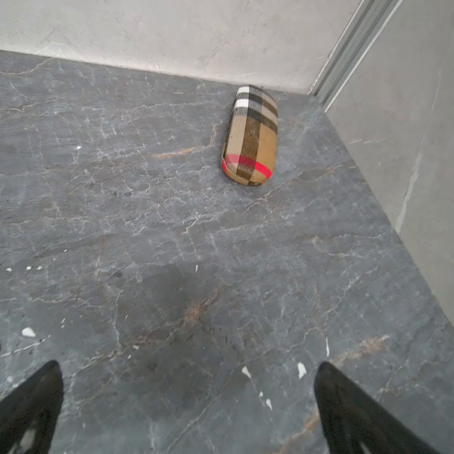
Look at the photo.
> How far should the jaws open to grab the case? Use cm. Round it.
6 cm
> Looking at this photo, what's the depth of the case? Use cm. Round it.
29 cm
